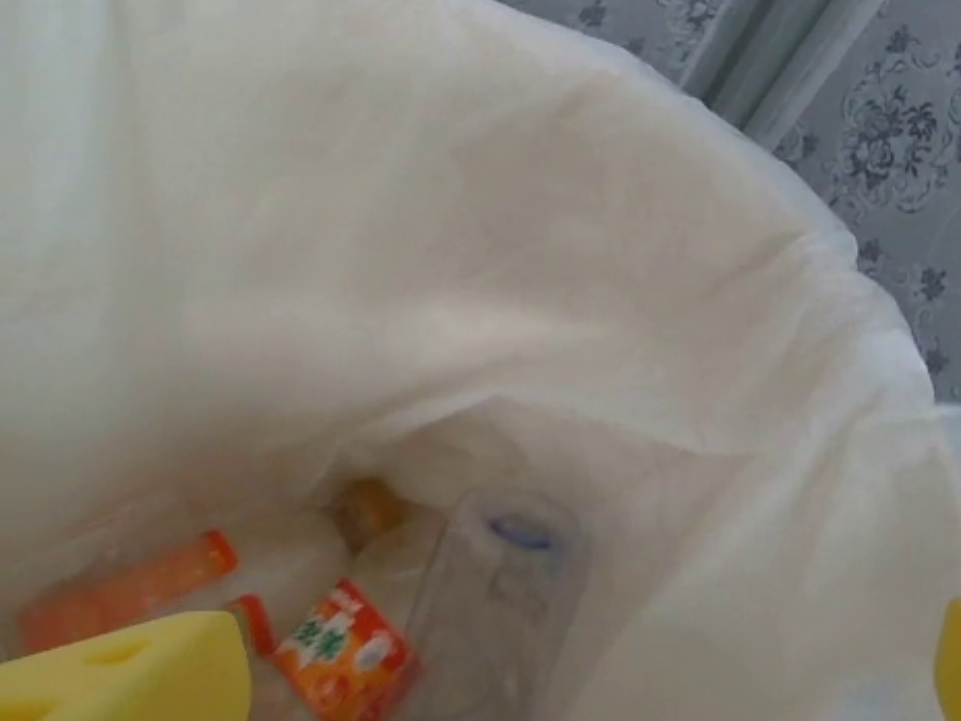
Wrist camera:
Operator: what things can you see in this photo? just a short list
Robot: white bag liner, clear plastic container, red-orange packaging, yellow gripper fingers, patterned wallpaper
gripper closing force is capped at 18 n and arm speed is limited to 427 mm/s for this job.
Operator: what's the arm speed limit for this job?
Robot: 427 mm/s
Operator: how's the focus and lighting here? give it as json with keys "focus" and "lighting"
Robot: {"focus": "soft", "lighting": "dim"}
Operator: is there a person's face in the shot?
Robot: no, there isn't
Operator: How far do you have to raise or lower the gripper, in its own frame, to point straight at the point at pixel (x=342, y=657) in centimeters? Roughly is fine. Reply in plain English.
Robot: To line the gripper up with the point at pixel (x=342, y=657) in its own frame, it must move 18 cm down.
Operator: left/right distance from the fingertips to the point at pixel (x=342, y=657)
I need it in centimeters. Roughly is fine. Reply in plain English.
Robot: The TCP must translate sideways to align with the point at pixel (x=342, y=657), by 10 cm to the left.
